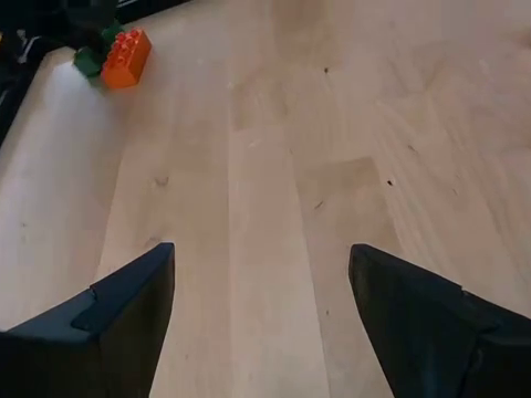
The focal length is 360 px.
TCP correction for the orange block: Left by 0.11 metres / up by 0.06 metres
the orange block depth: 0.34 metres
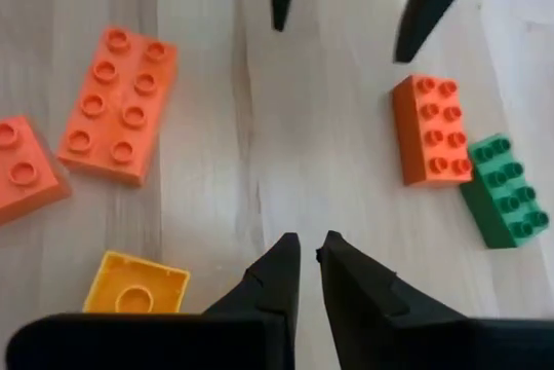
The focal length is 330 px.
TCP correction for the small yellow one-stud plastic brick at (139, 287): Left by 0.06 metres / down by 0.02 metres
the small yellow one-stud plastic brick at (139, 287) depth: 0.12 metres
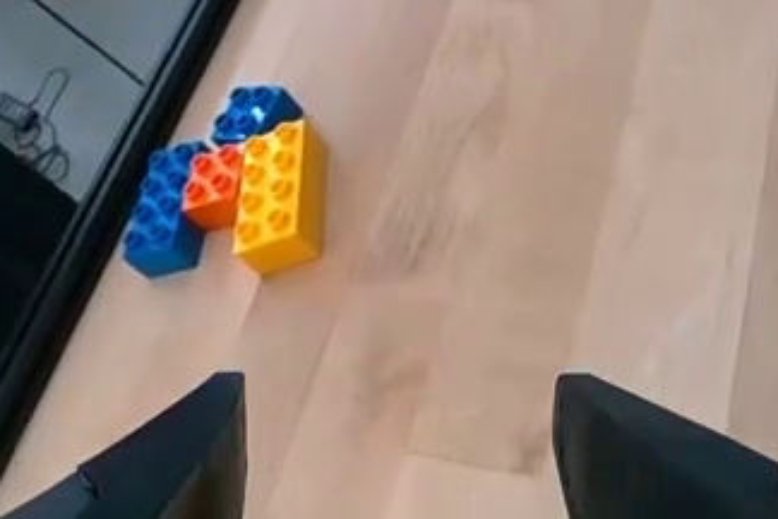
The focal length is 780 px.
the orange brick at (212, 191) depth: 0.35 metres
